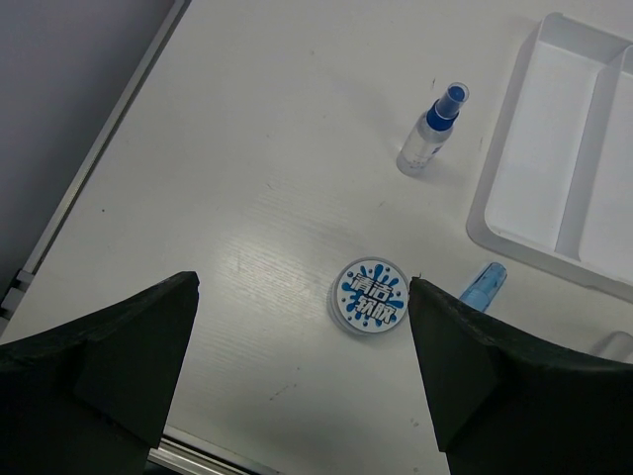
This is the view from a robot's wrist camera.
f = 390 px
Could you tell me whether the blue-capped bottle would fit into a gap 4 cm wide?
[a] Yes
[b] No
=> a
Compare the depth of the blue-capped bottle and the white tray; which is closer to the camera?
[a] the white tray
[b] the blue-capped bottle
=> b
Any idea how far the white tray at (552,207) is from the blue-capped bottle at (431,131)?
[a] 76.4 cm
[b] 29.2 cm
[c] 18.1 cm
[d] 47.2 cm
=> c
